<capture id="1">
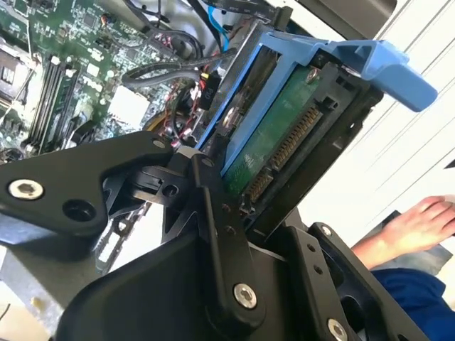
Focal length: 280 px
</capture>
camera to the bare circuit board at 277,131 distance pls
4.2 inches.
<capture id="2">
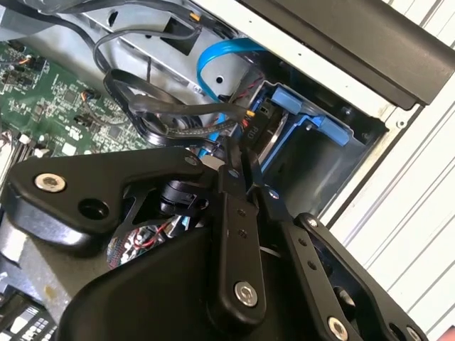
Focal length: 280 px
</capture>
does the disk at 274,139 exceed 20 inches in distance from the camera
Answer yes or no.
No.
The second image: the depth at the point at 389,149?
5.8 inches.
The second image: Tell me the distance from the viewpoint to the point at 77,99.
12.0 inches.
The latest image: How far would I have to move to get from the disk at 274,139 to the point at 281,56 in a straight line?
2.0 inches.
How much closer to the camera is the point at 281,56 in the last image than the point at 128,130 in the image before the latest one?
10.5 inches.
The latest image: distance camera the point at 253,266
2.9 inches.
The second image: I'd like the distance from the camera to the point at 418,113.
5.5 inches.
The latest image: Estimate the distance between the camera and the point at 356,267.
3.9 inches.
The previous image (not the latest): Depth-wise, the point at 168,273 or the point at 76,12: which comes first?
The point at 168,273.
